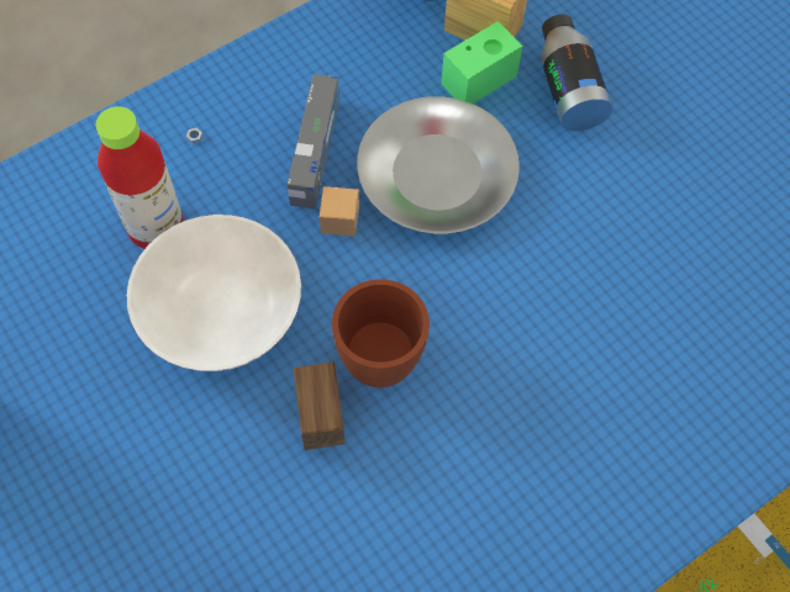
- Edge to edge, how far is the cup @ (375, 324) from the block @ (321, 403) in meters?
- 0.006 metres
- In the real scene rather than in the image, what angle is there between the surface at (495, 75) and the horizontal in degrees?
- 90 deg
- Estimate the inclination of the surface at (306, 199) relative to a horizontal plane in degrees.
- 90 deg
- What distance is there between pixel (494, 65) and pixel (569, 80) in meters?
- 0.070 metres
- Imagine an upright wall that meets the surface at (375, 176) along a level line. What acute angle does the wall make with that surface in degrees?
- 65 deg
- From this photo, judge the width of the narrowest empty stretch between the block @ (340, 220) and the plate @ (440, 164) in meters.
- 0.006 metres
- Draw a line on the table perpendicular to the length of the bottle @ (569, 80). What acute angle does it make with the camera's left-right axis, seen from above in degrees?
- 13 deg
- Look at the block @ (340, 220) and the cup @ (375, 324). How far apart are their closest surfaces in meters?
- 0.079 metres
